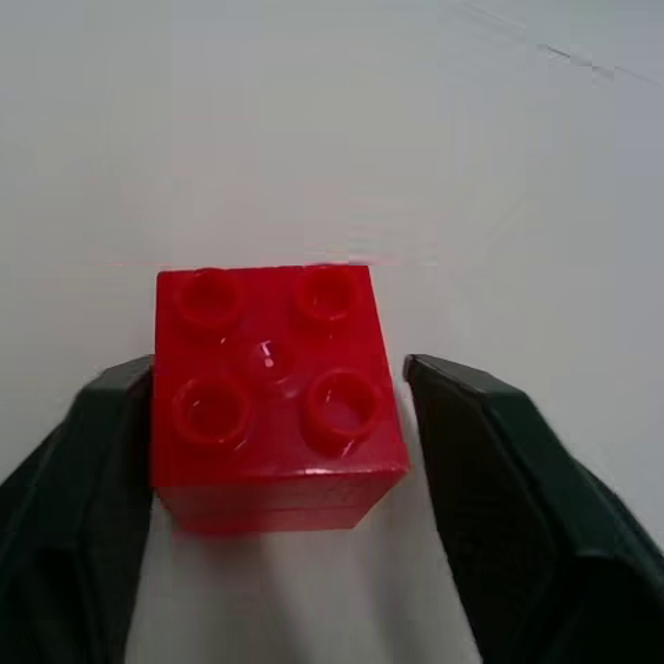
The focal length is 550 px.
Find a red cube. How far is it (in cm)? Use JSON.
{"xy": [277, 432], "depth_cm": 7.6}
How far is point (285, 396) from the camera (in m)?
0.078
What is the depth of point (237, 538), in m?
0.095
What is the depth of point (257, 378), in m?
0.079
